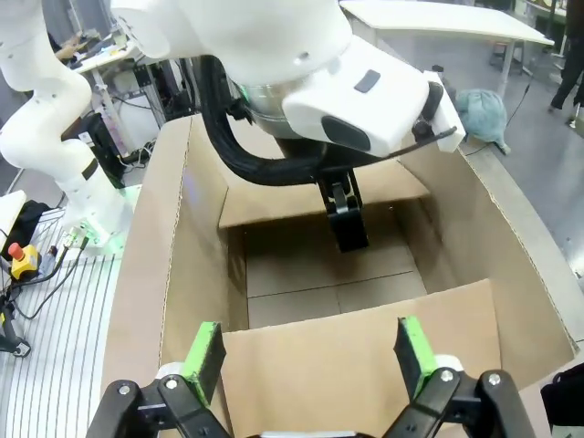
(1) what depth is the surface at x=27, y=349 at
Solution: That's 0.59 m.
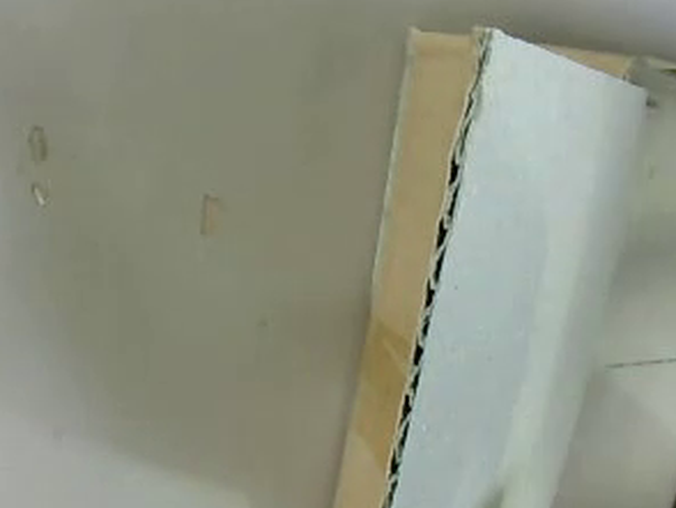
(2) what depth is the surface at x=373, y=122 at
Solution: That's 0.27 m.
